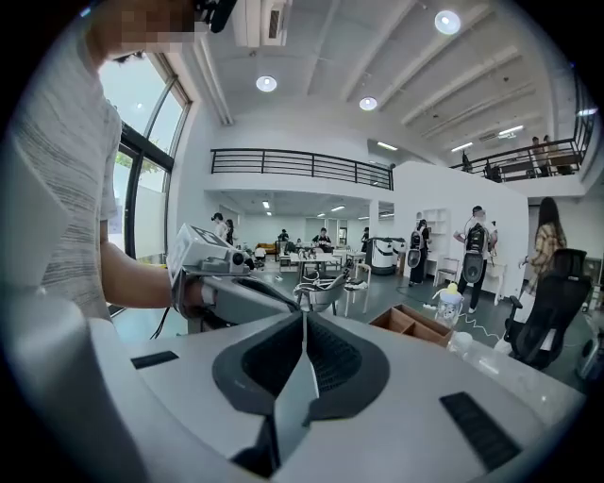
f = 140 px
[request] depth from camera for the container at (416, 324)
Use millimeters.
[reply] It's 307 millimeters away.
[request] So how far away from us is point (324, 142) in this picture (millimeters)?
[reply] 3844 millimeters or so.
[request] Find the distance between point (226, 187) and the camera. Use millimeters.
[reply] Looks like 3405 millimeters.
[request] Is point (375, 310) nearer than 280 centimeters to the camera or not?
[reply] Yes.
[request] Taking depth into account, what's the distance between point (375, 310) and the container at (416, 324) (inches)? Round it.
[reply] That's roughly 77 inches.
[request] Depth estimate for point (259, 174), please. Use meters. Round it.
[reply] Close to 3.56 meters.
